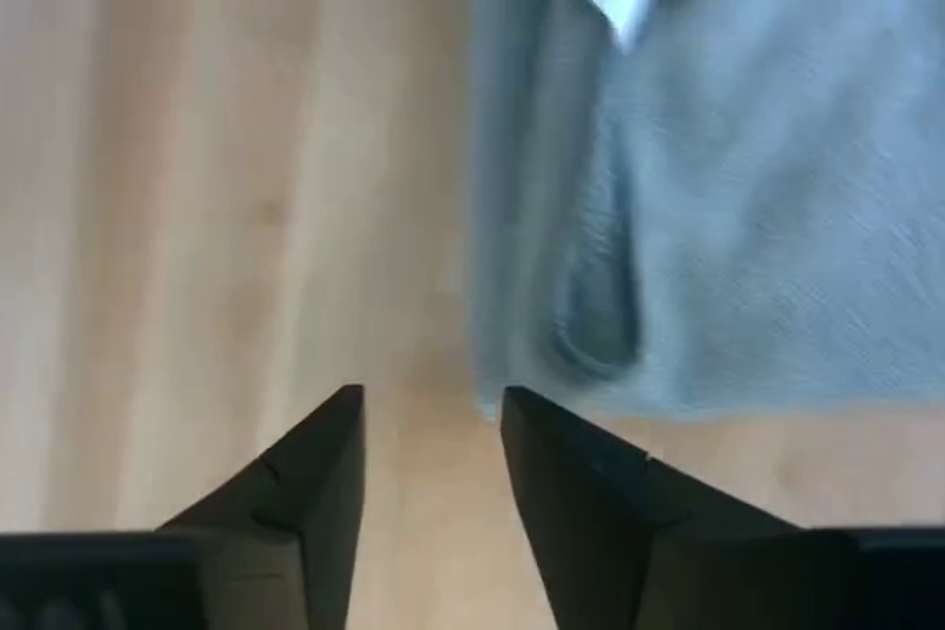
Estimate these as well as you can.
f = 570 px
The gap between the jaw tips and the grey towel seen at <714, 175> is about 10.0 cm.
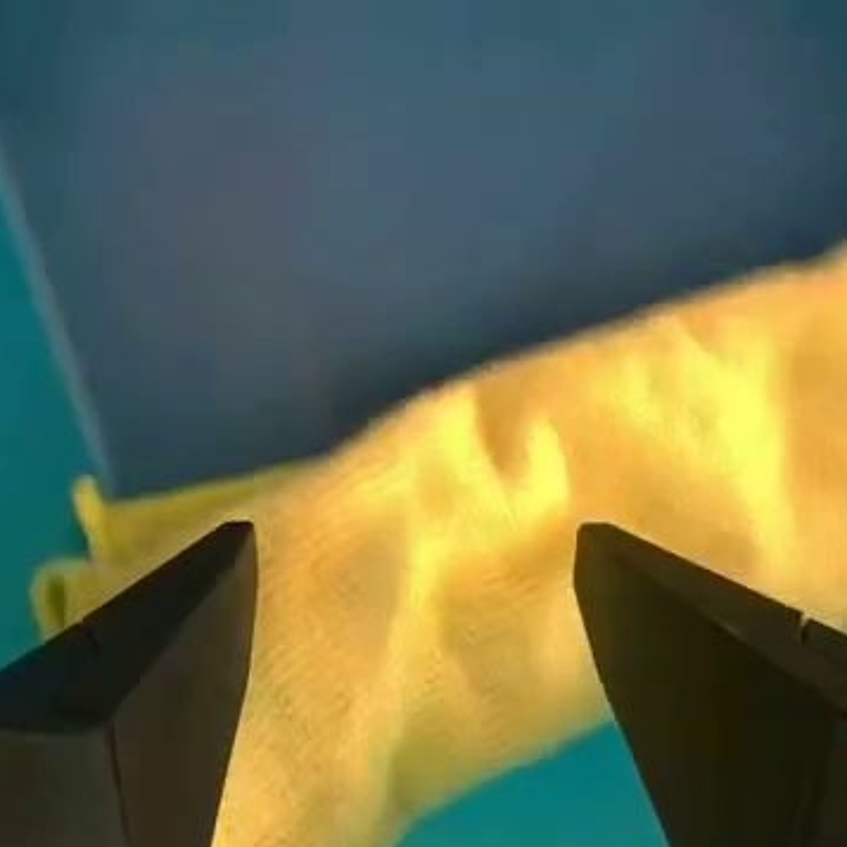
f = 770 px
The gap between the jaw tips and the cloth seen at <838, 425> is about 7.2 cm.
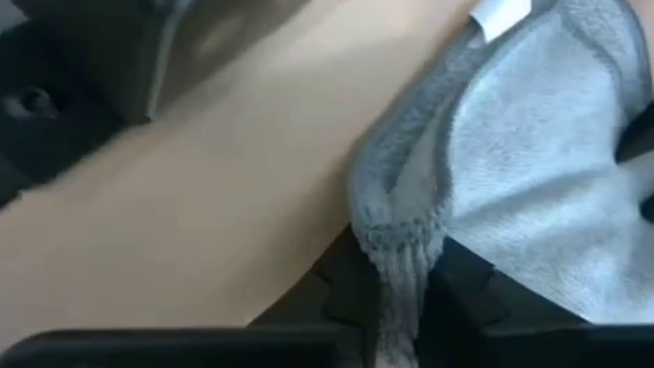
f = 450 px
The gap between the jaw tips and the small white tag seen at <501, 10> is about 8.1 cm.
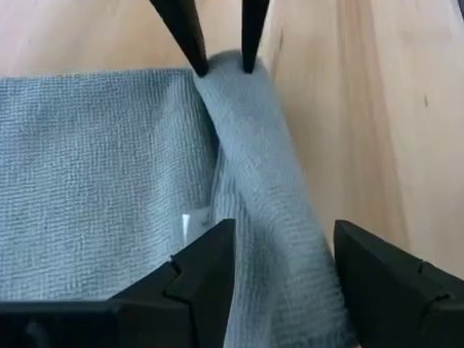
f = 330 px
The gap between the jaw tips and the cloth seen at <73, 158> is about 10.2 cm.
